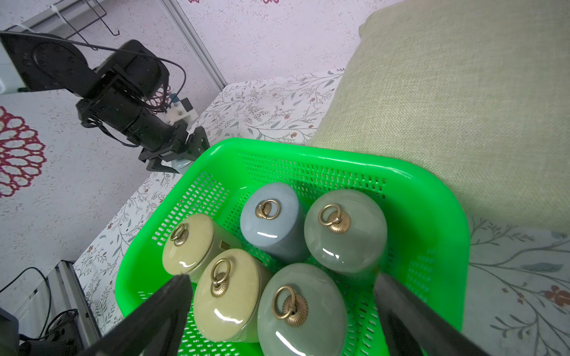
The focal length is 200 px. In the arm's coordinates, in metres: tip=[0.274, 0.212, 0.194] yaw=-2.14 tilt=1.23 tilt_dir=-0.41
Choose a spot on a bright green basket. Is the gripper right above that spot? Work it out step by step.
Bright green basket: at (339, 154)
Going straight down, the gripper lands at: (330, 319)
Error right in the picture ≈ 0.036 m
Error up in the picture ≈ 0.151 m
Picture right, in the arm's axes = (cos(yaw), sin(yaw)) = (cos(-2.14), sin(-2.14)) = (-0.539, -0.842)
Picture up, in the arm's axes = (-sin(yaw), cos(yaw)) = (0.842, -0.539)
Move = error right · picture right + error up · picture up = 0.036 · (-0.539, -0.842) + 0.151 · (0.842, -0.539) = (0.108, -0.112) m
Target = tip + move = (0.274, 0.212) + (0.108, -0.112) = (0.382, 0.100) m
Distance to move = √(0.108² + (-0.112)²) = 0.156 m
Lined up (within 0.02 m)? 0.156 ≥ 0.02, so no
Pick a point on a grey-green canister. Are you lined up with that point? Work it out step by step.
Grey-green canister: at (302, 311)
Going straight down, the gripper lands at: (330, 319)
Error right in the picture ≈ -0.021 m
Error up in the picture ≈ 0.005 m
Picture right, in the arm's axes = (cos(yaw), sin(yaw)) = (cos(-2.14), sin(-2.14)) = (-0.539, -0.842)
Picture up, in the arm's axes = (-sin(yaw), cos(yaw)) = (0.842, -0.539)
Move = error right · picture right + error up · picture up = -0.021 · (-0.539, -0.842) + 0.005 · (0.842, -0.539) = (0.016, 0.015) m
Target = tip + move = (0.274, 0.212) + (0.016, 0.015) = (0.290, 0.227) m
Distance to move = √(0.016² + 0.015²) = 0.022 m
Lined up (within 0.02 m)? 0.022 ≥ 0.02, so no
